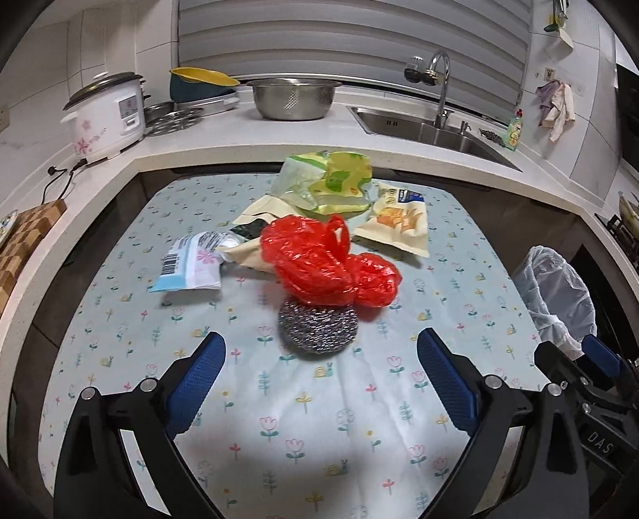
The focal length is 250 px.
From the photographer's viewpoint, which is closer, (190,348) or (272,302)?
(190,348)

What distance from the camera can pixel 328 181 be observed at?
1.159ft

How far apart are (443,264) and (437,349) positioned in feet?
0.920

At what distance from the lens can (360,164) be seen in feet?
1.170

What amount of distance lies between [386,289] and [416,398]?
0.374ft

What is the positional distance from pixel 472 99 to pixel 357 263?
1226 millimetres

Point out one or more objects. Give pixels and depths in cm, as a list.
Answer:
- red bag (322, 264): 20.4 cm
- table (278, 462): 15.6 cm
- white wrapper (192, 264): 25.2 cm
- scourer (318, 328): 21.3 cm
- worktop (237, 135): 50.7 cm
- green pack (334, 180): 36.1 cm

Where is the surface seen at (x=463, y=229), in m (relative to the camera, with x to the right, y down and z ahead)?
(0.268, -0.057, 0.407)

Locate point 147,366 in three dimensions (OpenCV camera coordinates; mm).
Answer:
(-184, 115, 202)

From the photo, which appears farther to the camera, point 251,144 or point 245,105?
point 245,105

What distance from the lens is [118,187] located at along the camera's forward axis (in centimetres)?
39.2

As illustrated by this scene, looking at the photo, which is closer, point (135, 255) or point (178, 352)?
point (178, 352)

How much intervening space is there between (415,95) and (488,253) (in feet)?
2.960

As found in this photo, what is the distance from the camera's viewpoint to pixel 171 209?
41.1 centimetres

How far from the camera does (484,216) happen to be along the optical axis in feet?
1.999

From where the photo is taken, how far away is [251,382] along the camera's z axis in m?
0.208

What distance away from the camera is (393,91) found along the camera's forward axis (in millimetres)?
875

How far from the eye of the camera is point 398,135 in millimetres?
890
